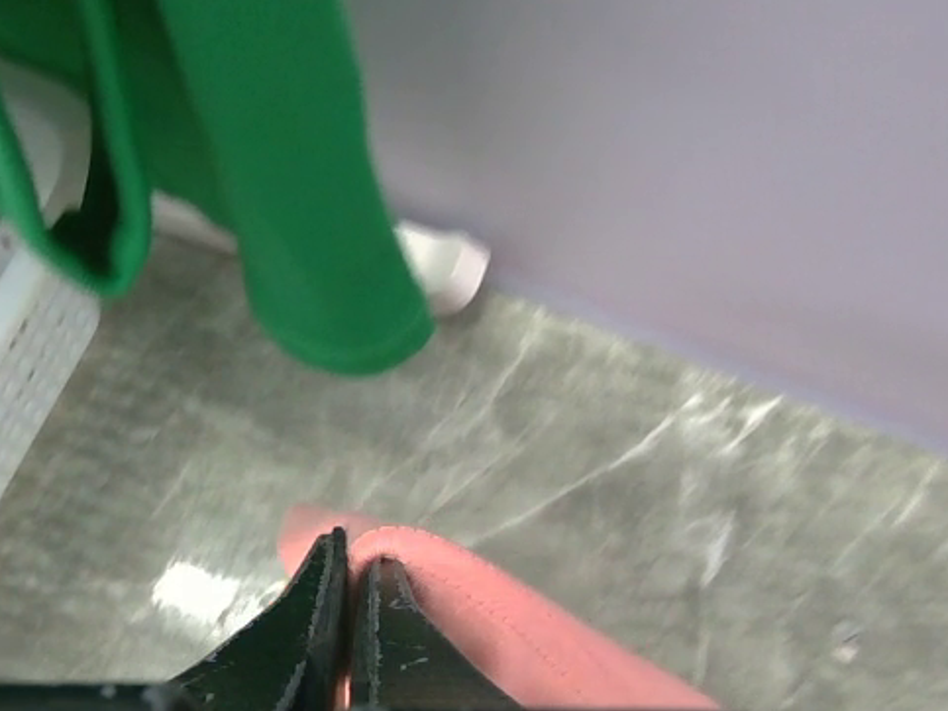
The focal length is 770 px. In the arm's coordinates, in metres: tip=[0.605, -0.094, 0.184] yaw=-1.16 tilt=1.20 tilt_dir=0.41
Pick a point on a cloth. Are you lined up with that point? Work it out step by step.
Cloth: at (222, 95)
Where the gripper would land, going straight down: (376, 639)
Offset right in the picture ≈ -0.030 m
Offset up in the picture ≈ 0.089 m
Picture right, in the arm's axes = (cos(yaw), sin(yaw)) = (cos(-1.16), sin(-1.16)) = (0.399, -0.917)
Picture up, in the arm's axes = (-sin(yaw), cos(yaw)) = (0.917, 0.399)
Move = offset right × picture right + offset up × picture up = -0.030 × (0.399, -0.917) + 0.089 × (0.917, 0.399) = (0.070, 0.063) m
Target = tip + move = (0.605, -0.094) + (0.070, 0.063) = (0.675, -0.031) m
Length of the move = √(0.070² + 0.063²) = 0.094 m
Lined up (within 0.02 m)? 0.094 ≥ 0.02, so no
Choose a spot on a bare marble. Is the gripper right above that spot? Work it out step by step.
Bare marble: at (801, 562)
Where the gripper would land, going straight down: (376, 639)
Offset right in the picture ≈ 0.169 m
Offset up in the picture ≈ 0.030 m
Picture right, in the arm's axes = (cos(yaw), sin(yaw)) = (cos(-1.16), sin(-1.16)) = (0.399, -0.917)
Picture up, in the arm's axes = (-sin(yaw), cos(yaw)) = (0.917, 0.399)
Move = offset right × picture right + offset up × picture up = 0.169 × (0.399, -0.917) + 0.030 × (0.917, 0.399) = (0.095, -0.143) m
Target = tip + move = (0.605, -0.094) + (0.095, -0.143) = (0.700, -0.237) m
Length of the move = √(0.095² + (-0.143)²) = 0.172 m
Lined up (within 0.02 m)? 0.172 ≥ 0.02, so no
